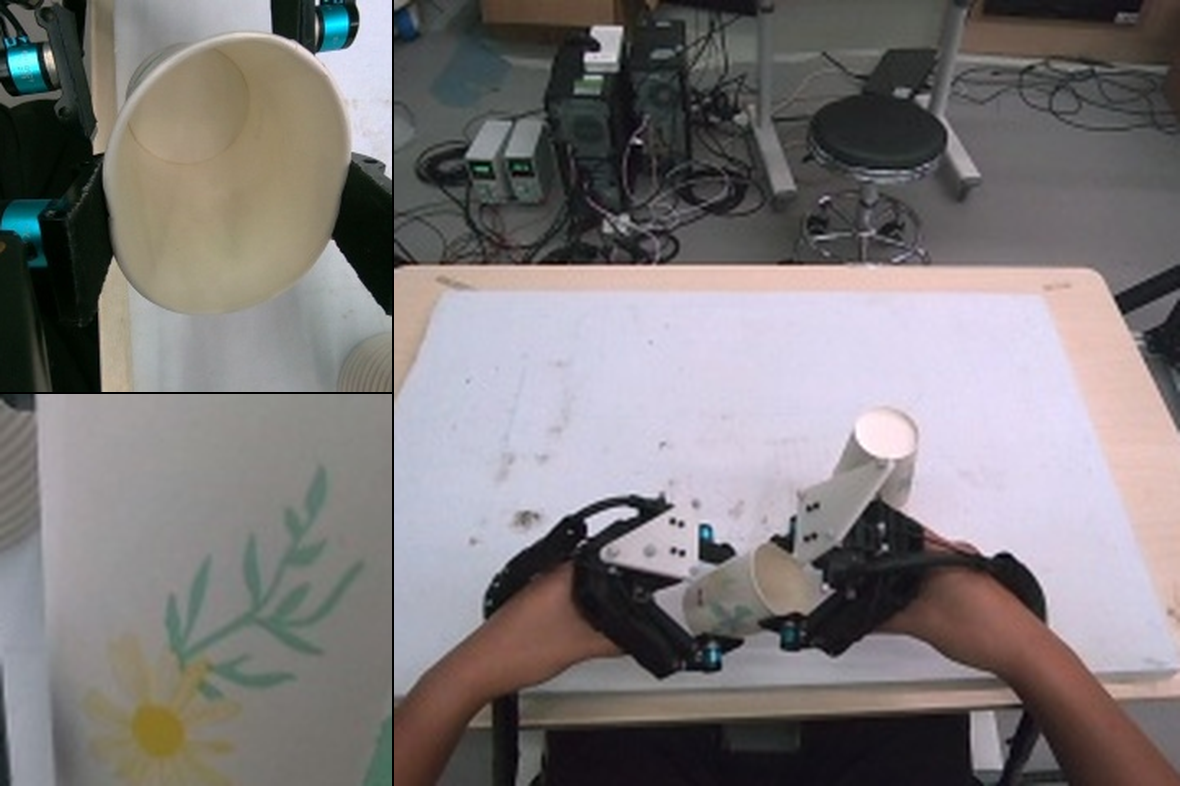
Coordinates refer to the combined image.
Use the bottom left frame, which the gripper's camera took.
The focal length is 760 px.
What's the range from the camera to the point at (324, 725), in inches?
I'd estimate 2.9in.
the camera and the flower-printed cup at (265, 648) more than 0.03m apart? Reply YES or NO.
YES
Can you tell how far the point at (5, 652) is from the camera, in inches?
Approximately 8.6in.
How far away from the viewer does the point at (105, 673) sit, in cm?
About 7.8cm.
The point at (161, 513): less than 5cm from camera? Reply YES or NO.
NO
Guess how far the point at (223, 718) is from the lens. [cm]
The depth is 7.4cm.
